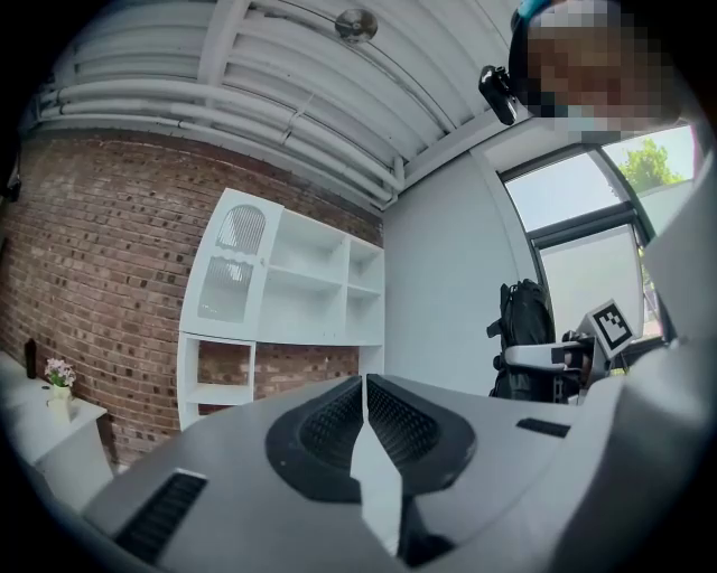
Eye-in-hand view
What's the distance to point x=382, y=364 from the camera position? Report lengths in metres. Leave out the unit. 0.948
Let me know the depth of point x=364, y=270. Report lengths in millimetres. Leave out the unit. 1246
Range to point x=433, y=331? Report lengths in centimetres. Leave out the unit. 105.5
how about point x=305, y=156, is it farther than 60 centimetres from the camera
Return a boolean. true
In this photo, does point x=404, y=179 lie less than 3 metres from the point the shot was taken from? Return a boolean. true
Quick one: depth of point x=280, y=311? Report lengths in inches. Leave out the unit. 34.7
